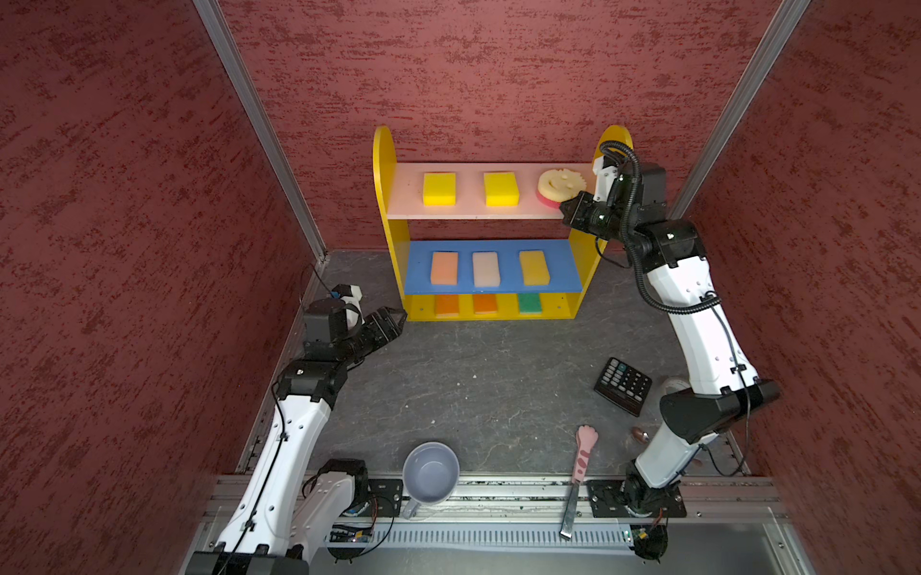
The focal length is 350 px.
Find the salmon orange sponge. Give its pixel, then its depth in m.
(445, 265), 0.972 m
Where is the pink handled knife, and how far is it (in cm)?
(587, 438), 81.5 cm
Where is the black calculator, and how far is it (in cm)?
(625, 386), 89.8 cm
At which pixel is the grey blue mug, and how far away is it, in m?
(432, 469), 0.787 m
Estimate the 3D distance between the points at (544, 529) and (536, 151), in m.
0.917
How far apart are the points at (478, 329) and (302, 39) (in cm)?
83.0
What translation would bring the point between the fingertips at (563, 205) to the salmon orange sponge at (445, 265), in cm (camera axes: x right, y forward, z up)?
-26.6, 24.8, -11.2
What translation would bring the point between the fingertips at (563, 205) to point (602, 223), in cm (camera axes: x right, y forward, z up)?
3.1, -12.9, -6.1
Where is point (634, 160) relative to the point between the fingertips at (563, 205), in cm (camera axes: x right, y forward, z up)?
3.5, -24.0, 0.8
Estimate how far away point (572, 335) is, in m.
1.035
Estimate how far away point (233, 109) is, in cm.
83.9
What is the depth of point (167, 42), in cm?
64.3
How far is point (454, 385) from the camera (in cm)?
92.6
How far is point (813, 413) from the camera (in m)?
0.685
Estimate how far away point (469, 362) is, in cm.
96.6
